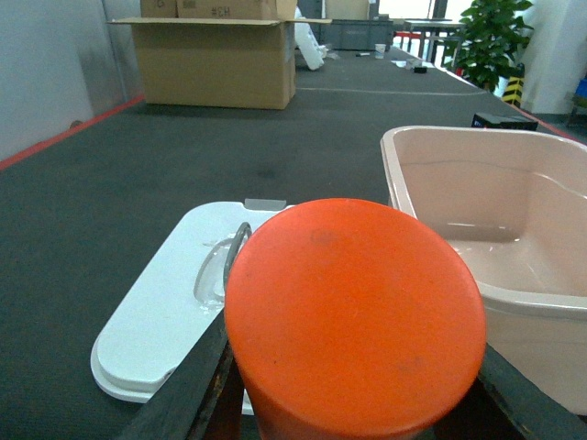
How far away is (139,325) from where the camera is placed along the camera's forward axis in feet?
1.18

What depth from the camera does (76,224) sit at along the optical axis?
565 millimetres

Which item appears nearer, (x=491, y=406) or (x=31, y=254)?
(x=491, y=406)

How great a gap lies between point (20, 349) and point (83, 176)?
1.492ft

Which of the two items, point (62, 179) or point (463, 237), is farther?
point (62, 179)

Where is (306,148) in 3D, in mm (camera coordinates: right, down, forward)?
(16, -192, 873)

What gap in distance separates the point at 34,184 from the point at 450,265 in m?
0.81

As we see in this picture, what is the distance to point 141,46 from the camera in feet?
3.60

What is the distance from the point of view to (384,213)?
0.07m

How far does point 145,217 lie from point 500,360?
58.4 cm

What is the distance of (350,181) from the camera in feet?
2.33

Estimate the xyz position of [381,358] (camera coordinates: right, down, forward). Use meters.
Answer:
(0.013, 0.021, 0.059)

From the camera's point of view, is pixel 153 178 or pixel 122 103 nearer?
pixel 153 178

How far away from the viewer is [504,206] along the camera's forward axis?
50.0 cm

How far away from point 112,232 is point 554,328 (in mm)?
538

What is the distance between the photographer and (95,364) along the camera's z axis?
13.09 inches

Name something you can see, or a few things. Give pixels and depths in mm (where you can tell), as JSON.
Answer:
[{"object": "cardboard carton", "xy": [215, 62]}, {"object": "capacitor", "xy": [355, 316], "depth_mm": 61}]

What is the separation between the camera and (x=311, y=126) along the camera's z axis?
1012 mm
